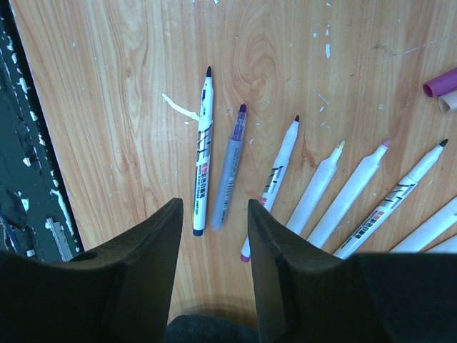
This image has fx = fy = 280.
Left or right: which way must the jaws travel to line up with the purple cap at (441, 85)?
Right.
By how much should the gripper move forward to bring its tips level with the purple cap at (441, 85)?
About 72 mm.
